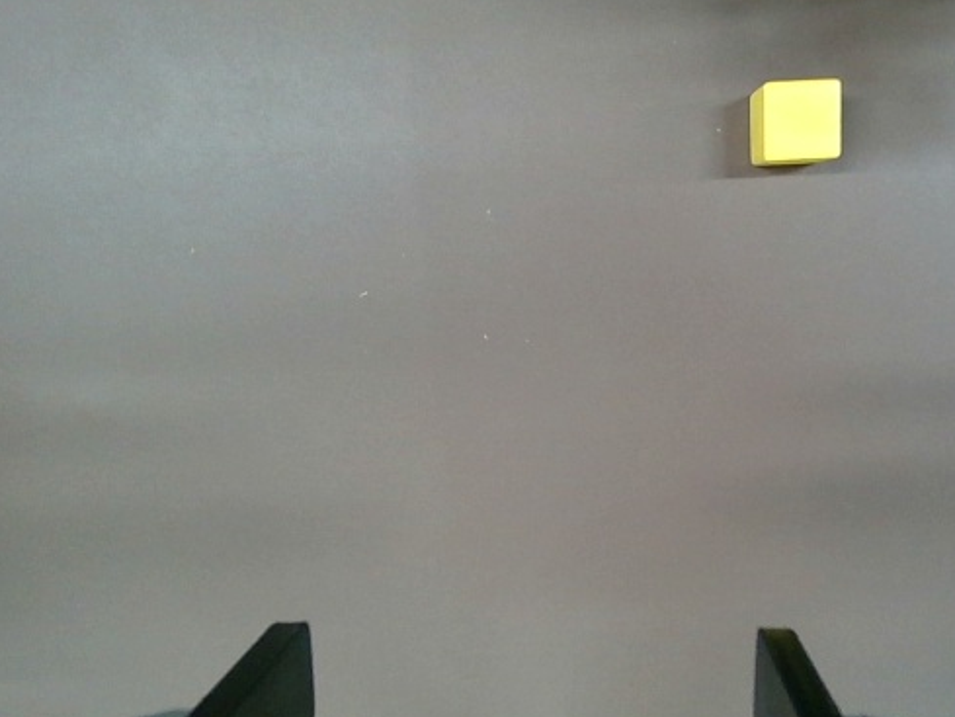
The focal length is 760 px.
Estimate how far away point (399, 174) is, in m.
0.54
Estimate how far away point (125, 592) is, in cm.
61.4
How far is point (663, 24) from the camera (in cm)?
52.1
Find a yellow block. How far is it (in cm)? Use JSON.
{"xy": [795, 114], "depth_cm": 48.4}
